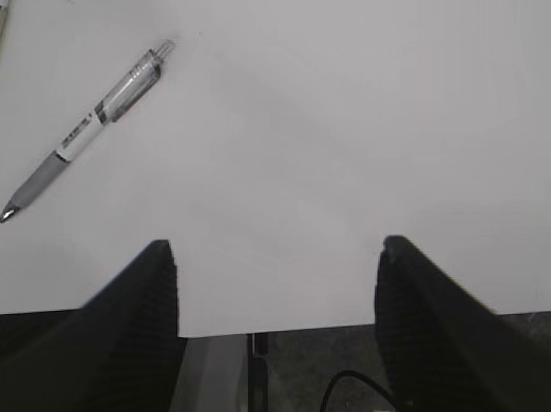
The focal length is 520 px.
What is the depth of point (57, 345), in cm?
7.6
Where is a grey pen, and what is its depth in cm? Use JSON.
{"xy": [145, 74], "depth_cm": 31.2}
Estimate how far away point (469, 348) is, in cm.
7.5
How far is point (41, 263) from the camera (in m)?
0.328
